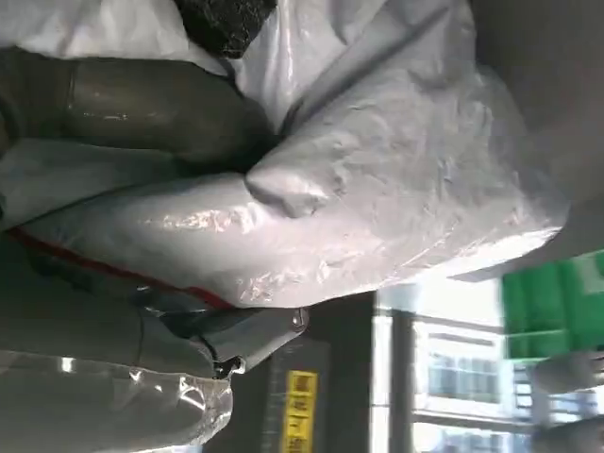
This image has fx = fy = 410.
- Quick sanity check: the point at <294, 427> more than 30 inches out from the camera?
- No
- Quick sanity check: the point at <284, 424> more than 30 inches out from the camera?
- No
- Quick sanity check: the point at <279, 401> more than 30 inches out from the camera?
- No
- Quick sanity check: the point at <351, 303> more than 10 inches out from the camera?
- Yes
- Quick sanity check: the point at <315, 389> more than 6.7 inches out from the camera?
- Yes
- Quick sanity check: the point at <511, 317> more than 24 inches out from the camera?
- No
